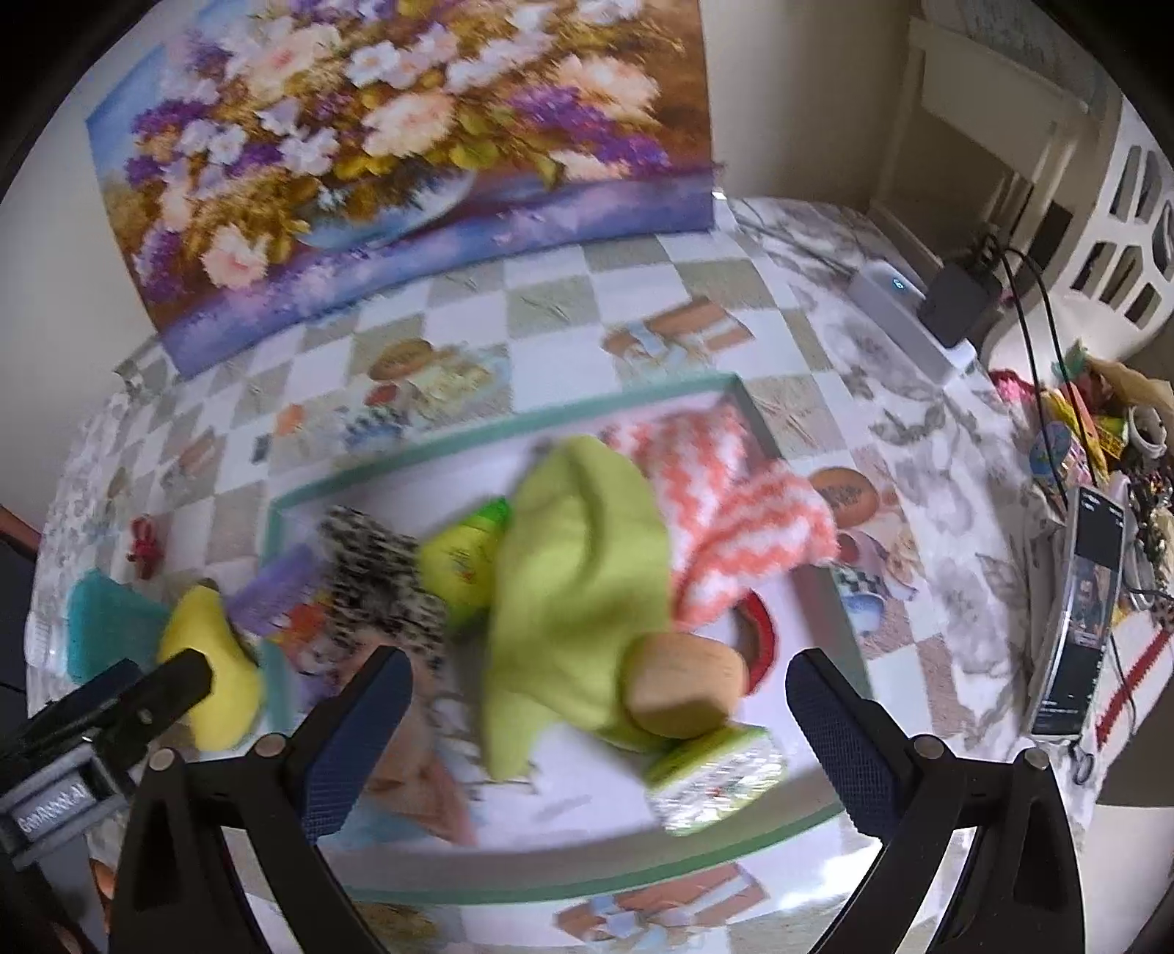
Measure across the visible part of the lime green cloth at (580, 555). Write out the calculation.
Physical size ≈ 12.5 cm
Edge pixels: (573, 724), (586, 436)
Size in the image = √((586 - 573)² + (724 - 436)²) = 288 px
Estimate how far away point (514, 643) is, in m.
0.16
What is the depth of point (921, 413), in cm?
25.1
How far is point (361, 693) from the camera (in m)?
0.08
